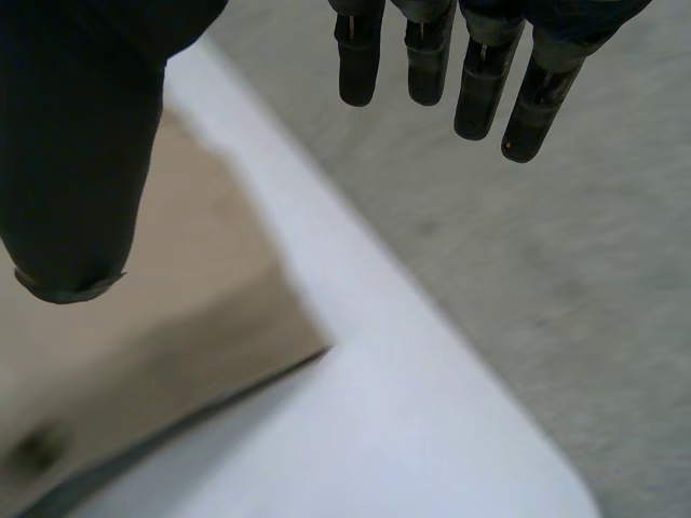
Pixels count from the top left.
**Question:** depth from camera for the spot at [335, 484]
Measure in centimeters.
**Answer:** 30.7

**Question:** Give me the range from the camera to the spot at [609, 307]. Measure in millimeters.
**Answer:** 536

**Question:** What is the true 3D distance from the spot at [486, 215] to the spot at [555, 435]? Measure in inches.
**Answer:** 13.0

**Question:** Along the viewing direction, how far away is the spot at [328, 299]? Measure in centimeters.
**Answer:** 45.5

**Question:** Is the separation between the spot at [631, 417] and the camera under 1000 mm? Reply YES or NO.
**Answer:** YES

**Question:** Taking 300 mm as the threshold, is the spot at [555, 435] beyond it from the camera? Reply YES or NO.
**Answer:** YES

